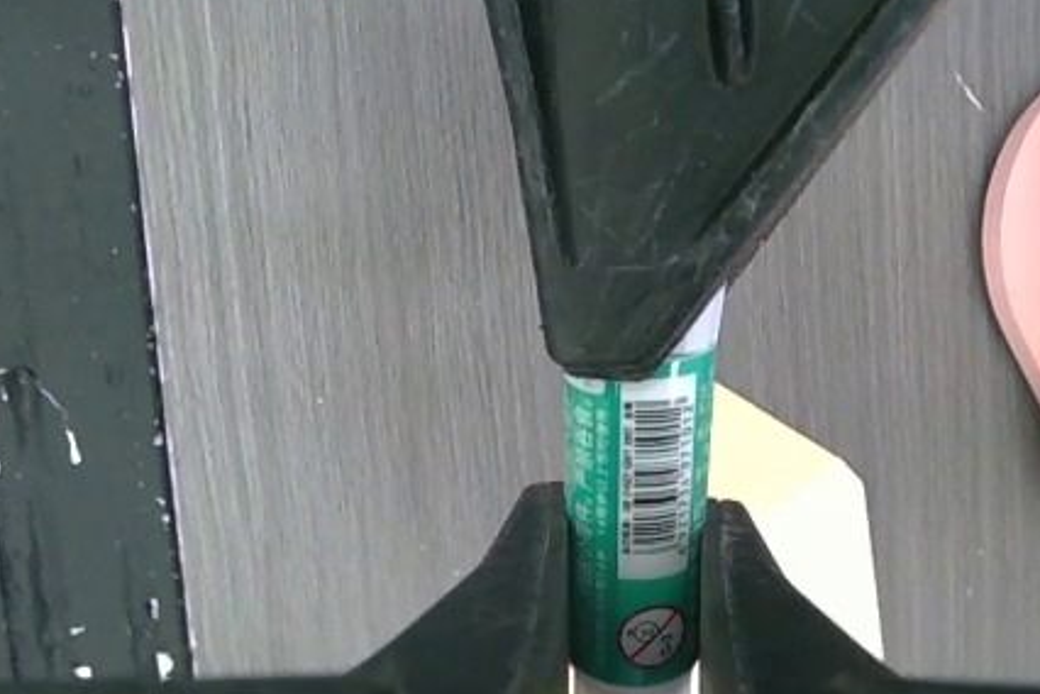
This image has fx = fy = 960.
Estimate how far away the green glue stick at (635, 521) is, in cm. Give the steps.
Real size ≈ 1.7 cm
Endpoints: (570, 517), (702, 527)
Size in pixels = √((702 − 570)² + (527 − 517)²) = 132 px
Depth = focal length × real size ÷ size in pixels = 960 × 1.7 ÷ 132 = 12.4 cm
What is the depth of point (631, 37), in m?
0.097
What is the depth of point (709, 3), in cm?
9.4
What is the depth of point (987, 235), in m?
0.465
